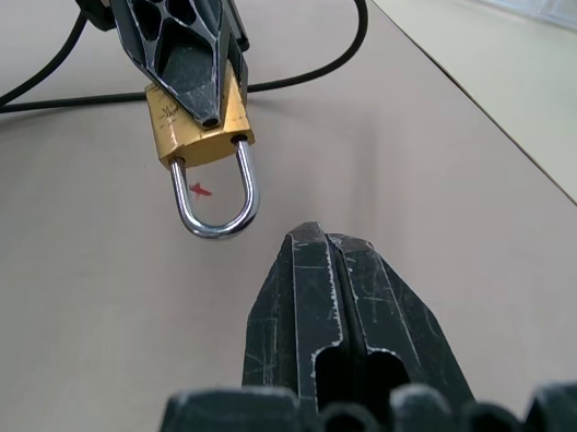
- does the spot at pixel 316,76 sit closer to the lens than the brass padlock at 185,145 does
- no
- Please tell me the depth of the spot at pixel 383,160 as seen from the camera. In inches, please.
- about 11.1 in
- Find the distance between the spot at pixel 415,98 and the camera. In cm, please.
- about 32.1 cm
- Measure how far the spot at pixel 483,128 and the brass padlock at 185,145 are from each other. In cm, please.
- about 26.6 cm
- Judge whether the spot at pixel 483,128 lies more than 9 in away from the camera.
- yes
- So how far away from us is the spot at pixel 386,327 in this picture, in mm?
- about 64 mm
